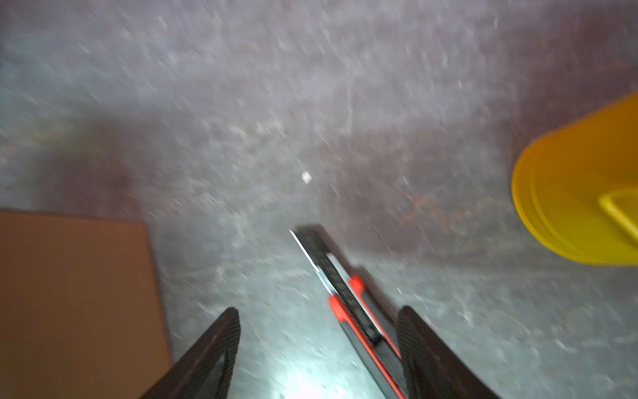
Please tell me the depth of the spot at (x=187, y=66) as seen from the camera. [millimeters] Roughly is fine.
237 mm
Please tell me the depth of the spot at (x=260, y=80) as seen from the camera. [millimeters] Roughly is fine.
221 mm
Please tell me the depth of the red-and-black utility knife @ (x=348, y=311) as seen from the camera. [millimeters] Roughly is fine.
164 mm
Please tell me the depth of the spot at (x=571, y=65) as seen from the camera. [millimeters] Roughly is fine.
180 mm
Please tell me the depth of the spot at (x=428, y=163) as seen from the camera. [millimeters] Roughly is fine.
183 mm
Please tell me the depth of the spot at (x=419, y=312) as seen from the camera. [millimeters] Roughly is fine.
166 mm
